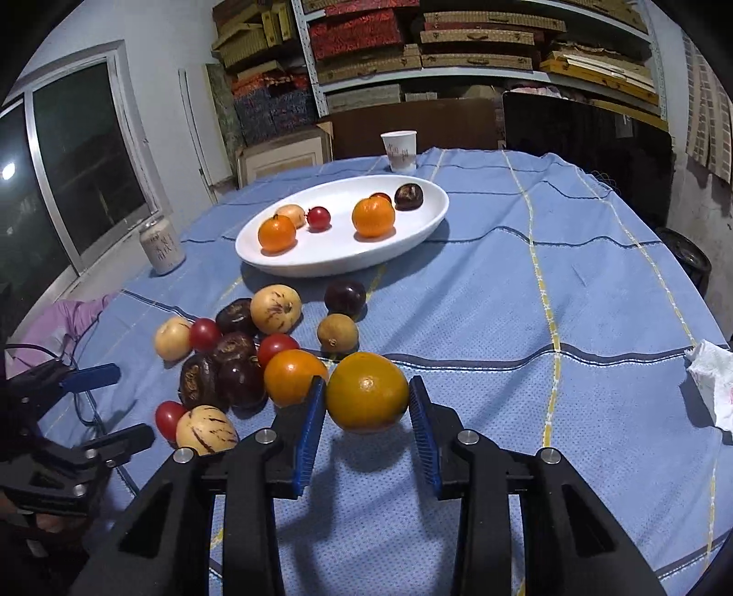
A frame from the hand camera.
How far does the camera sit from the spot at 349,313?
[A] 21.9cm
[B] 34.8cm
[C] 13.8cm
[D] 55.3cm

[A] 21.9cm

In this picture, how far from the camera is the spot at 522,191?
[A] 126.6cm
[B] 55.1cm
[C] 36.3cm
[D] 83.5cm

[C] 36.3cm

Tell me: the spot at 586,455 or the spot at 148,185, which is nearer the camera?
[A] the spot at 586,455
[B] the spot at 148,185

[A] the spot at 586,455

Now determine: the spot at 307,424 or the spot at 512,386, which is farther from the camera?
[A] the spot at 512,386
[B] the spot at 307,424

[A] the spot at 512,386

